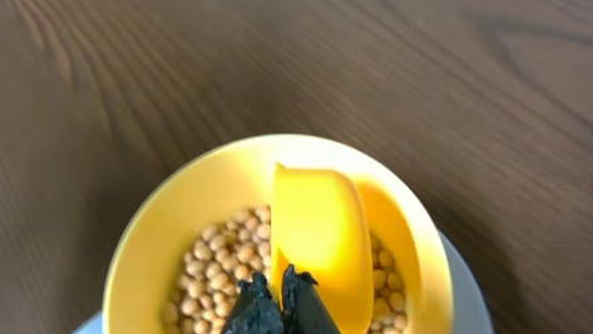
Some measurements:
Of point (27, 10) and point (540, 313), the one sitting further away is point (27, 10).
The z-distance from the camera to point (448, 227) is 23.9 cm.
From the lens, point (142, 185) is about 27.4 cm away.
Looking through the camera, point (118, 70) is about 33.5 cm away.
